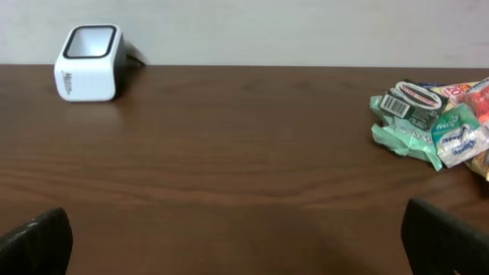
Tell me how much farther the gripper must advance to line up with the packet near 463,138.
10 inches.
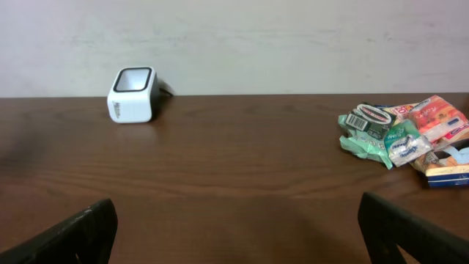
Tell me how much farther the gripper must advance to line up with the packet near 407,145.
9 inches.
